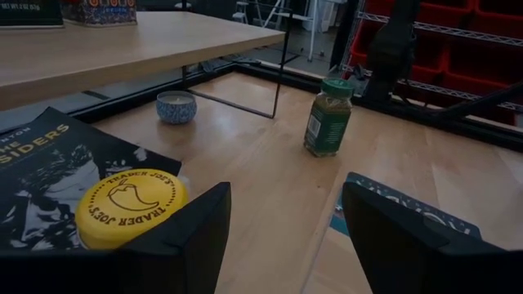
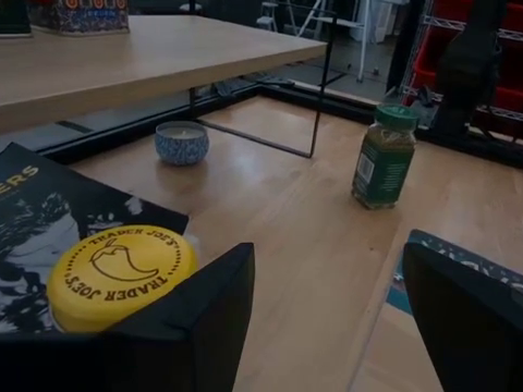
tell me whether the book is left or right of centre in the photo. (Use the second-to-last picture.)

left

